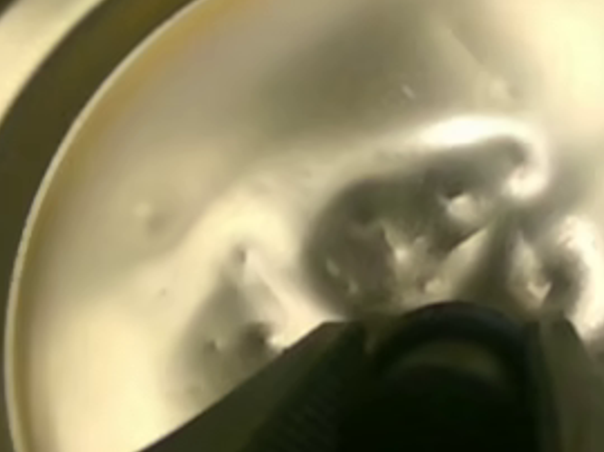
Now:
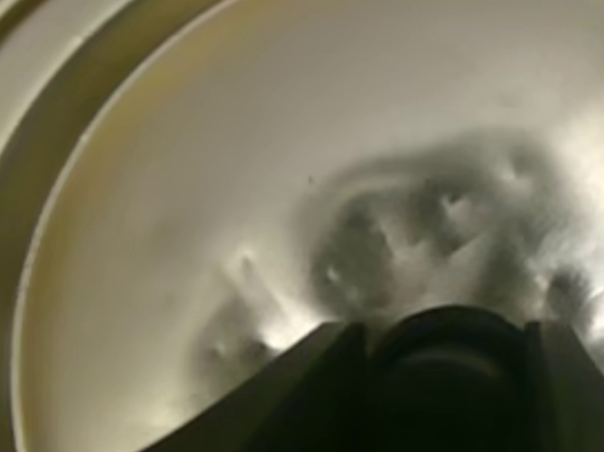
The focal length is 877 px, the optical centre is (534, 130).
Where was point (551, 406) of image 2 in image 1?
on the gripper
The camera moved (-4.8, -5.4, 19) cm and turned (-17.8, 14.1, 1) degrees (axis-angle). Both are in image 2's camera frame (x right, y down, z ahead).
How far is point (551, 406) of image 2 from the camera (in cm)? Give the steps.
Match in image 1: it moves with the camera, so can't triangulate
Depth by eye ≈ 9.7 cm
